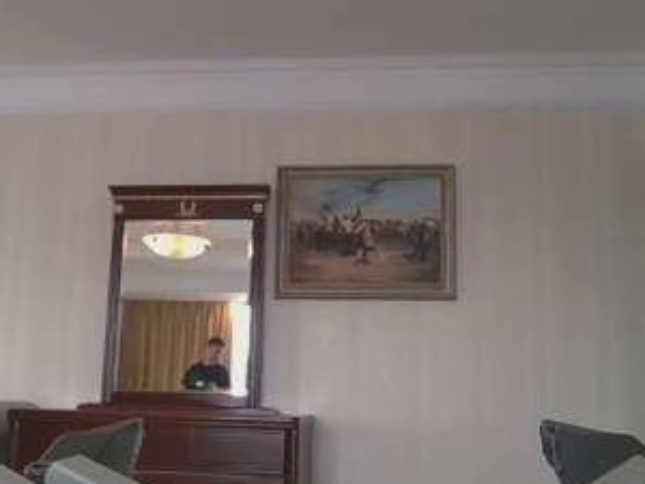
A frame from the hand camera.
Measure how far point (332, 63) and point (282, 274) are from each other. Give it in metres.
0.985 metres.
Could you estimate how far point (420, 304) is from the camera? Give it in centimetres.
363.9 centimetres.
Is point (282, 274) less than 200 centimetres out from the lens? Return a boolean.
False
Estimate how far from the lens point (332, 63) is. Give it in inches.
151.0 inches.
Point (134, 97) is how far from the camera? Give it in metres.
3.928 metres.
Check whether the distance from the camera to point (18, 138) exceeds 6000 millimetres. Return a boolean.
False
